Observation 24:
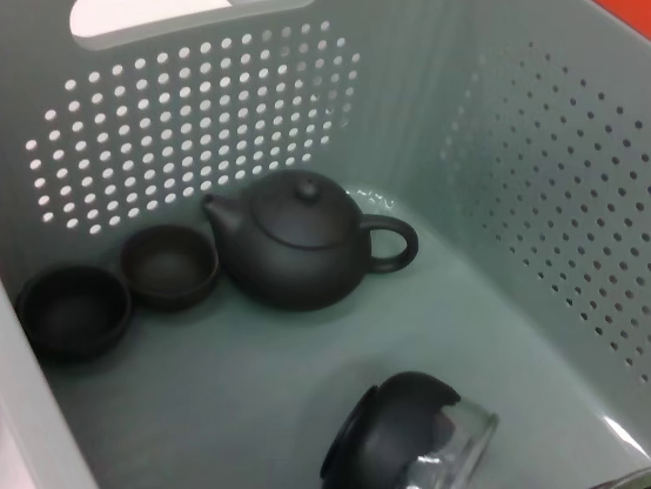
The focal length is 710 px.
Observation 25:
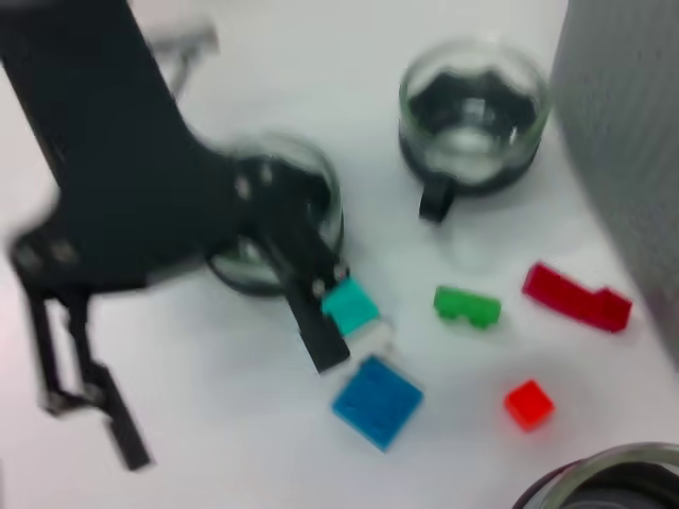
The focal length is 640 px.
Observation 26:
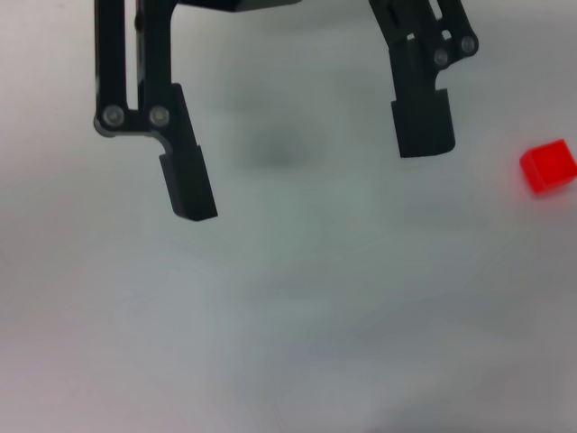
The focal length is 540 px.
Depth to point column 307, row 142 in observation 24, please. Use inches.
Around 16 in

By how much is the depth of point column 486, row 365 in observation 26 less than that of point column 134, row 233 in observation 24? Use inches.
6 in

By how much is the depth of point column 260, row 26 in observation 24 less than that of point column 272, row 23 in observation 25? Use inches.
4 in

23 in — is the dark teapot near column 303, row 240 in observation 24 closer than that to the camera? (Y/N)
Y

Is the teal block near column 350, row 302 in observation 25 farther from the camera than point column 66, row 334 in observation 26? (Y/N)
Y

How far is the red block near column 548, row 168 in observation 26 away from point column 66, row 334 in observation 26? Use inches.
Around 8 in

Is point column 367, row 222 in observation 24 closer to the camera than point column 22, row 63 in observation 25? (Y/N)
N

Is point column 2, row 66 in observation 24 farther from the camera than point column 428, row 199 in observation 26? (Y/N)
Y

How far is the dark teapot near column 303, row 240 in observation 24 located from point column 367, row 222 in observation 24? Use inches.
Around 2 in

